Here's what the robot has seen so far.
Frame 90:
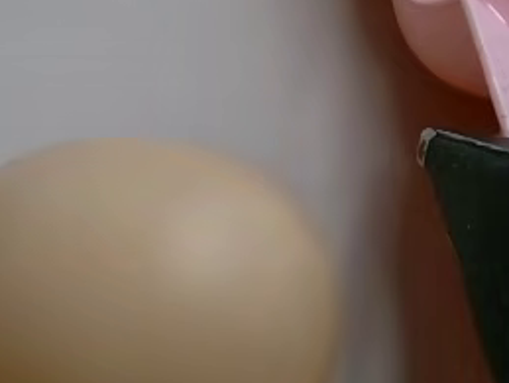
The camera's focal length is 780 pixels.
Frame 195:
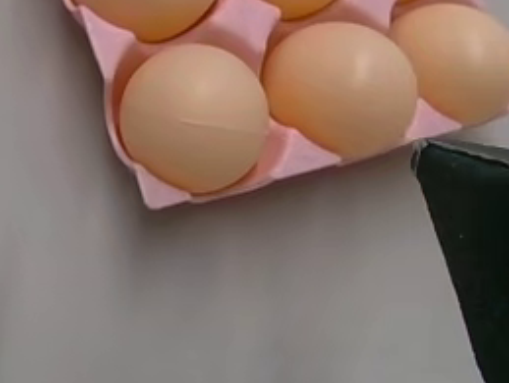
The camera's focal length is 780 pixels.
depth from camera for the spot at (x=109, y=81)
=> 19.4 centimetres
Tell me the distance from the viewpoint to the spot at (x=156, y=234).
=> 20.9 centimetres
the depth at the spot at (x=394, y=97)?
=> 21.3 centimetres
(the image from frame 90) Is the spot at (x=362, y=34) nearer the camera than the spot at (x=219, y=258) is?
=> no
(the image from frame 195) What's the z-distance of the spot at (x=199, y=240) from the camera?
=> 21.4 centimetres
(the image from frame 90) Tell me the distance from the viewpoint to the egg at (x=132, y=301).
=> 7.3 centimetres
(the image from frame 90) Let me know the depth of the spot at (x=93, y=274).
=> 7.4 centimetres
